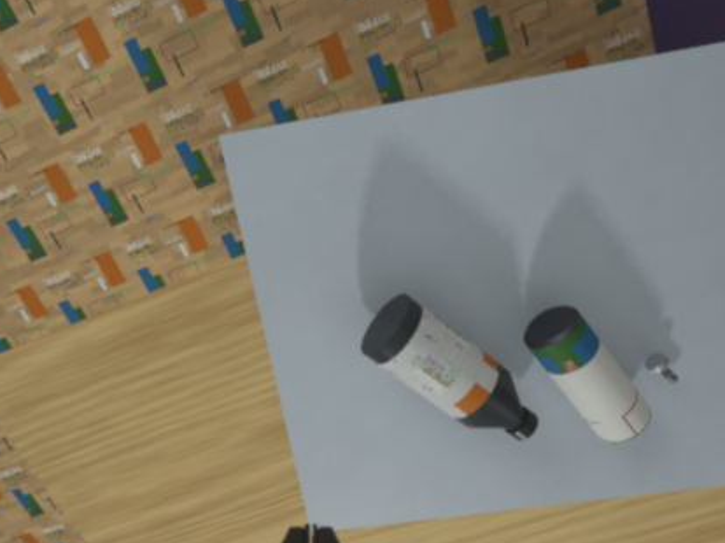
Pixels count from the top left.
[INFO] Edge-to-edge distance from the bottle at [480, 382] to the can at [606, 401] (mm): 26
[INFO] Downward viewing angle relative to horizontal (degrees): 69
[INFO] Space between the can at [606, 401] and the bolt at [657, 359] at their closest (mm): 22
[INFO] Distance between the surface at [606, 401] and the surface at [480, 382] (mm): 117
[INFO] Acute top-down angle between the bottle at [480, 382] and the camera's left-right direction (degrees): 39
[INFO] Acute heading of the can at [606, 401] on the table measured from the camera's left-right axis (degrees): 51
